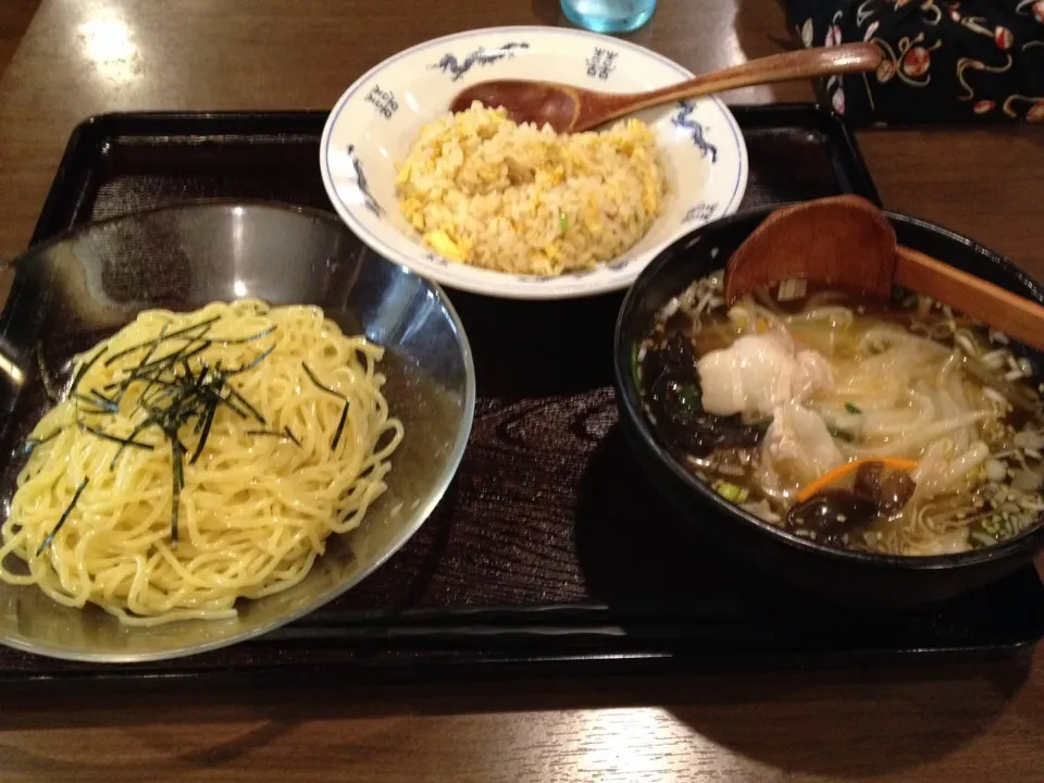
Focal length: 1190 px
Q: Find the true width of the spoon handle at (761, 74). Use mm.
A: Best guess: 11 mm.
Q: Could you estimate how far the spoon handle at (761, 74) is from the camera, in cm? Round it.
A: Roughly 56 cm from the viewpoint.
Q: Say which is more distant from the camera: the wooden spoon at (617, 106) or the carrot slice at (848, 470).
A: the wooden spoon
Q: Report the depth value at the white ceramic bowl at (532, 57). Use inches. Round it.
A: Around 23 in.
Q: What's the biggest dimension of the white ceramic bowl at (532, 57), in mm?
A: It measures roughly 194 mm.
